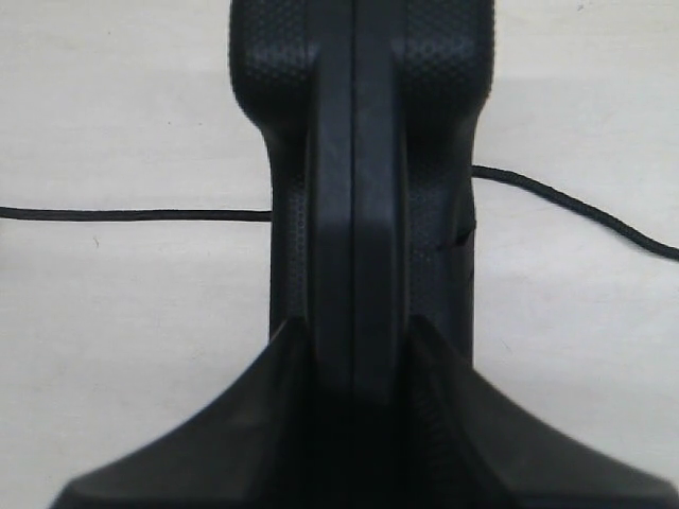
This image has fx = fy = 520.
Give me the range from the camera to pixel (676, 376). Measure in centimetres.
29.6 cm

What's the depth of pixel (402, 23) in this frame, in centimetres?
10.9 cm

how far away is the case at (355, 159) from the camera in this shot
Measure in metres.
0.105 m

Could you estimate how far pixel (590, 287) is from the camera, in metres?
0.305 m

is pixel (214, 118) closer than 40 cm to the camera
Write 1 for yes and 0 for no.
1

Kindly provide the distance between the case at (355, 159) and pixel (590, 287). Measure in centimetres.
25.0 cm

